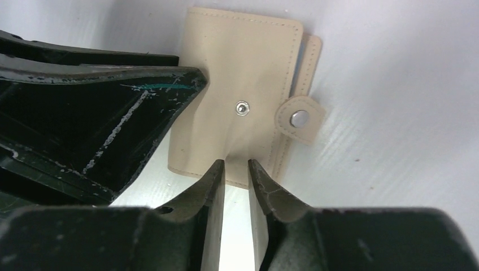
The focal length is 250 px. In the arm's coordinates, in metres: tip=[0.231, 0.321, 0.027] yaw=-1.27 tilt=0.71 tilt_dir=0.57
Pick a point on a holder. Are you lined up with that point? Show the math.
Holder: pixel (243, 68)
Going straight down, the gripper lands at: (239, 159)
Offset right in the image ≈ 0.003 m
Offset up in the image ≈ 0.058 m
Image right, in the arm's axes = (cos(yaw), sin(yaw)) = (cos(-1.27), sin(-1.27)) = (0.296, -0.955)
Image up, in the arm's axes = (-sin(yaw), cos(yaw)) = (0.955, 0.296)
Move = offset right × image right + offset up × image up = 0.003 × (0.296, -0.955) + 0.058 × (0.955, 0.296) = (0.056, 0.014) m
New position = tip + move = (0.231, 0.321) + (0.056, 0.014) = (0.287, 0.335) m
Distance to move = √(0.056² + 0.014²) = 0.058 m
Lined up (within 0.02 m)? 0.058 ≥ 0.02, so no
